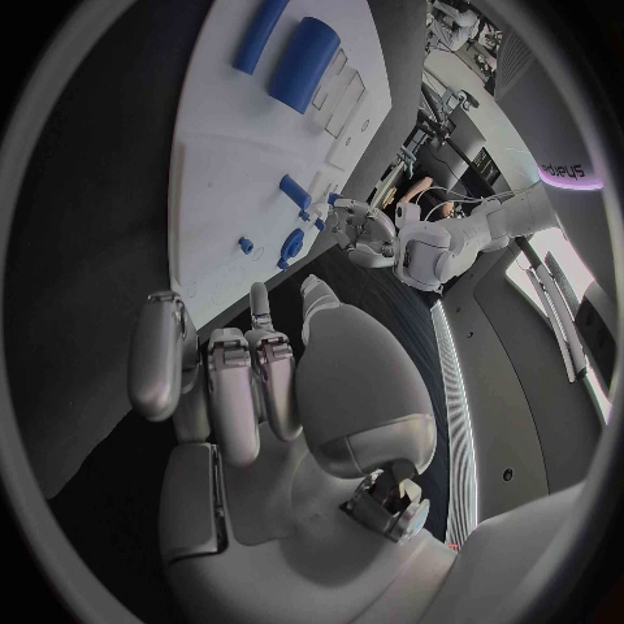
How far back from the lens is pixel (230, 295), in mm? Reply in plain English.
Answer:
The z-distance from the camera to pixel (230, 295) is 274 mm.
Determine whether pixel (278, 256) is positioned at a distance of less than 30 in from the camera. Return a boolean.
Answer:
true
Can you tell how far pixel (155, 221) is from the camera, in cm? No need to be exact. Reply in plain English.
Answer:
Looking through the camera, pixel (155, 221) is about 11 cm away.
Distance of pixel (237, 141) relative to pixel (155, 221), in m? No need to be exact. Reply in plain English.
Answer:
A string stretched from pixel (155, 221) to pixel (237, 141) would measure 0.09 m.
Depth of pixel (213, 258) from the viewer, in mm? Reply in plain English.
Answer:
The camera is separated from pixel (213, 258) by 166 mm.
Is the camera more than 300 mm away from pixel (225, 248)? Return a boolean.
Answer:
false
